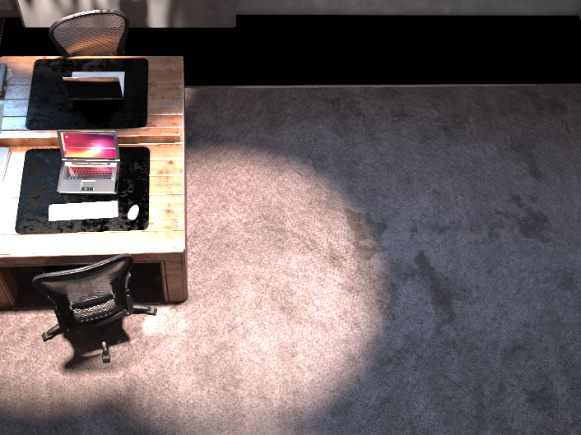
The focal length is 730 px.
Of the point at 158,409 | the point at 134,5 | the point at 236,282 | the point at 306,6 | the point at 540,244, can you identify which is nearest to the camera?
the point at 158,409

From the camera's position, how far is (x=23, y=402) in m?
4.78

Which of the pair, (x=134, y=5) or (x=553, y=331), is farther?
(x=134, y=5)

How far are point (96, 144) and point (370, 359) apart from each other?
2.41 m

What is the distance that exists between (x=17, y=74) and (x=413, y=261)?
3291mm

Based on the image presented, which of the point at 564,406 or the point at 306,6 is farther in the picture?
the point at 306,6

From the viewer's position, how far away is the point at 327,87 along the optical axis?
6.53 meters

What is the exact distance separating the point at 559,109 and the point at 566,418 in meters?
2.87

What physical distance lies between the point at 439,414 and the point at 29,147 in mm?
3352

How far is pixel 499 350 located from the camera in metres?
5.30

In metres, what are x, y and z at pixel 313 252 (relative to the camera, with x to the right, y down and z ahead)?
(0.18, 0.26, 5.60)

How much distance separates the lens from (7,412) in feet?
15.5

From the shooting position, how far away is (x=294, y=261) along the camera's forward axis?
554 cm

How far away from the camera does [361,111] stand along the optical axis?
252 inches

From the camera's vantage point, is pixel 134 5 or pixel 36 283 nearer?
pixel 36 283

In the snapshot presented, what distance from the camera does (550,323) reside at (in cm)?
546

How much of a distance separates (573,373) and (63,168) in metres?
3.84

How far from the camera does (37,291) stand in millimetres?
5214

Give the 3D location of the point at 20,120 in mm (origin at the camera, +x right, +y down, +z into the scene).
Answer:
(-1917, -688, 5109)

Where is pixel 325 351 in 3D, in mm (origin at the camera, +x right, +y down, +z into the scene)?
(245, 942, 5171)

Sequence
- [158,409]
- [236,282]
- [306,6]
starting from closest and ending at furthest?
1. [158,409]
2. [236,282]
3. [306,6]

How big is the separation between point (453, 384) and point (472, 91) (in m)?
2.82

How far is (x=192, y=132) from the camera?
20.1 feet
